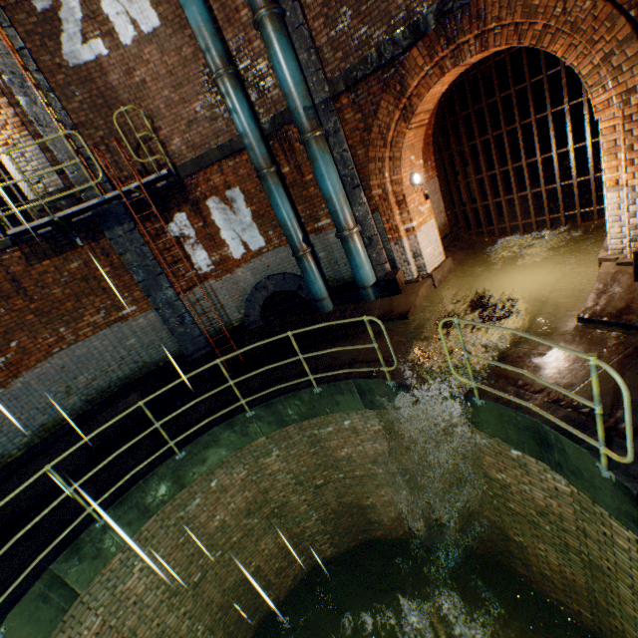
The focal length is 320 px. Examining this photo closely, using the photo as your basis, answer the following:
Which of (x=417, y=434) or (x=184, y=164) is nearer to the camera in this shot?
(x=417, y=434)

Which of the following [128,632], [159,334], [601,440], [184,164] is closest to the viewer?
[601,440]

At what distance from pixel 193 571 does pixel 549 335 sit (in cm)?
790

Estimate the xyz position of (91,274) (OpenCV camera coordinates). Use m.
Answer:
(-5.52, -1.08, 7.73)

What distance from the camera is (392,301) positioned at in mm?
7598

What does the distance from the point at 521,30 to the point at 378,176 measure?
10.0ft

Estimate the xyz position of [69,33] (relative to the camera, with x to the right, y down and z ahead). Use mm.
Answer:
(-5238, -5991, 6691)

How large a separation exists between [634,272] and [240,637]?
10308 millimetres

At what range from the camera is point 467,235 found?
9.41 metres

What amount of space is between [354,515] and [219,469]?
366 cm

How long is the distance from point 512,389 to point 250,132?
22.8 ft

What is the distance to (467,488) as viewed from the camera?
20.1 feet

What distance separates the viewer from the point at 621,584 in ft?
13.4

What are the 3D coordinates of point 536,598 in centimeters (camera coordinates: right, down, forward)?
(435, 559, 638)

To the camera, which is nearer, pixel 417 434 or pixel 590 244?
pixel 417 434

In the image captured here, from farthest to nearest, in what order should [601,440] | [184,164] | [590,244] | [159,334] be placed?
[159,334] > [184,164] > [590,244] > [601,440]

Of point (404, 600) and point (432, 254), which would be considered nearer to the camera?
point (432, 254)

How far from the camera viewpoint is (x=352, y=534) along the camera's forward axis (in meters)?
8.10

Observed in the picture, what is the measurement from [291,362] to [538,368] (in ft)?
15.4

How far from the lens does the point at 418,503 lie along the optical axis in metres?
7.25

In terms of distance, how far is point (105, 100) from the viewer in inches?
281

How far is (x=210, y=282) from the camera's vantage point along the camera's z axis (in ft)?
28.6

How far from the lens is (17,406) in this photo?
23.0 feet
